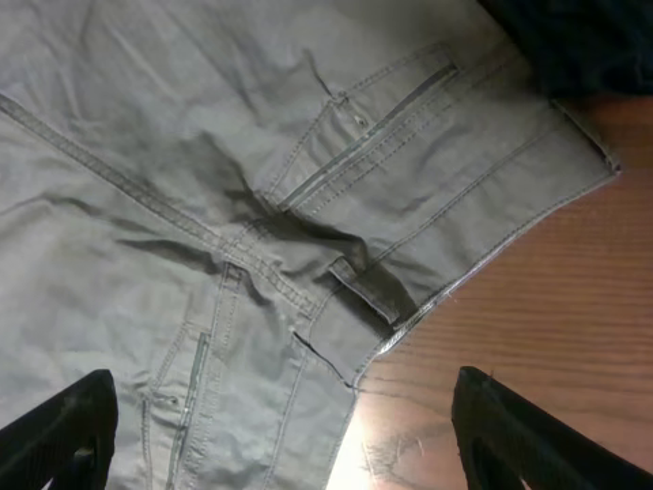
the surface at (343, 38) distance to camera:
26 centimetres
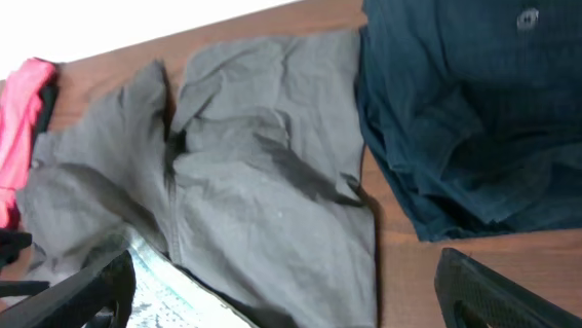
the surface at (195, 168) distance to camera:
45 centimetres
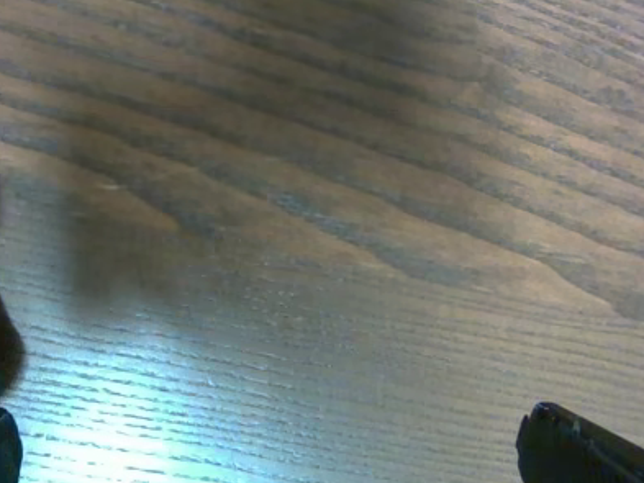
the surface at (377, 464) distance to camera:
19 centimetres
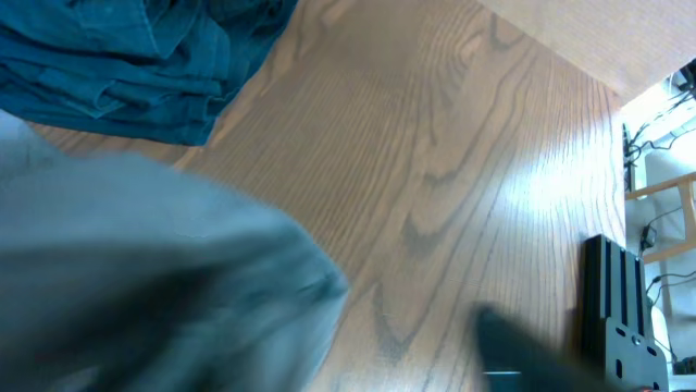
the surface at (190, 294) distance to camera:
24 centimetres
